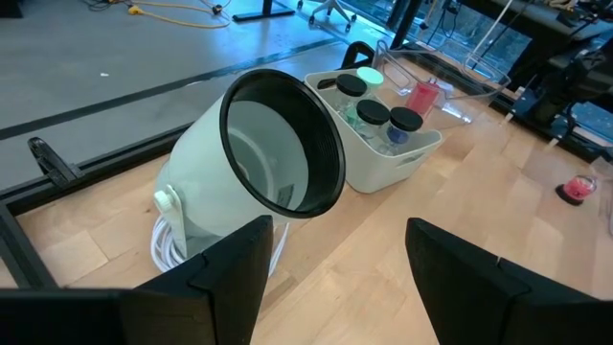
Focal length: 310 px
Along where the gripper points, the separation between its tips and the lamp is 19.2 centimeters.
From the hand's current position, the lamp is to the left.
